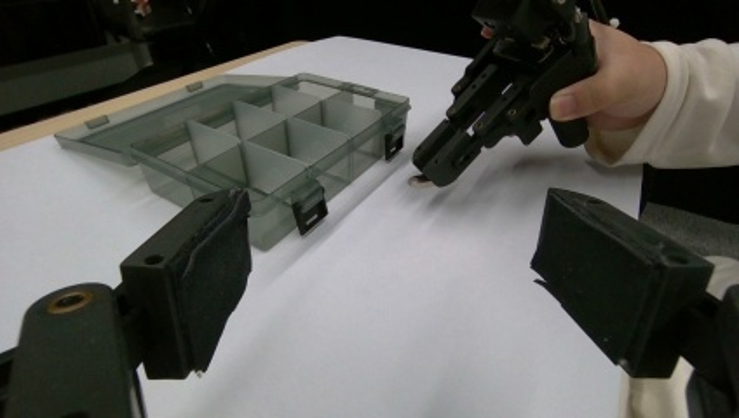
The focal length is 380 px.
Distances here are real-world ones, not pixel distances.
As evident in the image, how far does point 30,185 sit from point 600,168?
48.0cm

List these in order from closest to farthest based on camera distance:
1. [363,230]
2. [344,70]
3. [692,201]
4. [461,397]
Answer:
[461,397], [363,230], [344,70], [692,201]

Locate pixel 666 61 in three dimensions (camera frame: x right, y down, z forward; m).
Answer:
(0.202, -0.101, 0.255)

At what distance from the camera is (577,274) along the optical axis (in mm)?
87

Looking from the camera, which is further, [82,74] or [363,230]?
[82,74]

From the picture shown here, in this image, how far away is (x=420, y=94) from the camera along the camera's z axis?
47.0cm

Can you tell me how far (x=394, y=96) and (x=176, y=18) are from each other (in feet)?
5.530

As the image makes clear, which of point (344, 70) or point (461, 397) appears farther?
point (344, 70)

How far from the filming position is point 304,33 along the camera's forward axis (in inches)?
49.55

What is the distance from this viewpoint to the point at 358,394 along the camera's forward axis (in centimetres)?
17.2

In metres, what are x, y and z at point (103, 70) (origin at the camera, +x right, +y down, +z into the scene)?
(-1.042, -0.544, 1.469)

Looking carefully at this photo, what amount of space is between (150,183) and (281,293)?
15.4 cm

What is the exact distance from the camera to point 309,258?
241 millimetres

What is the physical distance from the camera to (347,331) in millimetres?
199

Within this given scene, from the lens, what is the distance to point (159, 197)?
28.9cm

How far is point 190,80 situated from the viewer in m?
0.536

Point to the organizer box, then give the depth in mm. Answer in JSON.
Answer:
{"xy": [262, 148], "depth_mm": 265}

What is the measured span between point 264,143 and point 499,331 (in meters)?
0.215
